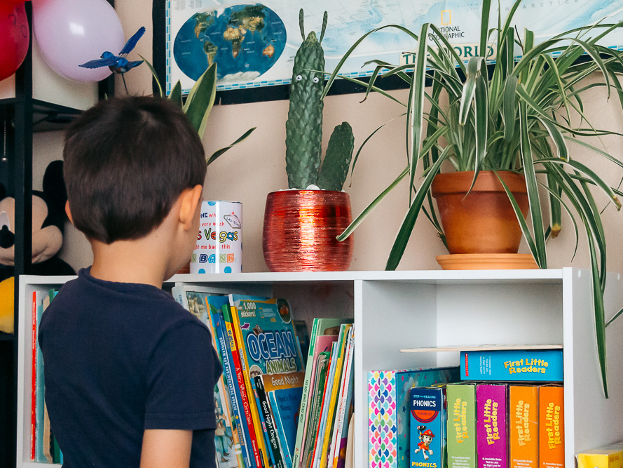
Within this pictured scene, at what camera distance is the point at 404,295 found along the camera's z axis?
4.52 feet

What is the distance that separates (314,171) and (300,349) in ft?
1.23

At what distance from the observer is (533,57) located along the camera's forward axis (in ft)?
3.88

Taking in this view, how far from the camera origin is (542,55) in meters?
1.21

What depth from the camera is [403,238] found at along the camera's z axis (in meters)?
1.17

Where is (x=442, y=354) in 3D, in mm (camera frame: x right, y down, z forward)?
(277, 255, 1522)

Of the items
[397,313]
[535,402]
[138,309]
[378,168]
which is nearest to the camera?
[138,309]

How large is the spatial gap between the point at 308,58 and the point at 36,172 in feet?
3.07

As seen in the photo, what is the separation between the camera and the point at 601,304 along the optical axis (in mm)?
1113

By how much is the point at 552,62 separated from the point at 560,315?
52cm

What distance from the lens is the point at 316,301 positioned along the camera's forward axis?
1.64 metres

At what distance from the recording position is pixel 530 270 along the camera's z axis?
1109 millimetres

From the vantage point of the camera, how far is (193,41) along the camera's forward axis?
1791mm

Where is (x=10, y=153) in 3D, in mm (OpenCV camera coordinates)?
(-823, -221, 1955)

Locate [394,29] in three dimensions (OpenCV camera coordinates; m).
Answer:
(0.18, -0.45, 1.60)

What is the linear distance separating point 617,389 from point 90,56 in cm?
129

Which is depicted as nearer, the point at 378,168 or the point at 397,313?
the point at 397,313

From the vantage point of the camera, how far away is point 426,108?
1.59m

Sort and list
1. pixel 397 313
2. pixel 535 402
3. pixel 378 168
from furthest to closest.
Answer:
pixel 378 168, pixel 397 313, pixel 535 402

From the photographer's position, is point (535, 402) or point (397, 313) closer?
point (535, 402)

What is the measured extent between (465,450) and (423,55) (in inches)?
25.3

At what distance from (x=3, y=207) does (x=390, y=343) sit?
1.10 m

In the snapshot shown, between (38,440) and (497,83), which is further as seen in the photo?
(38,440)
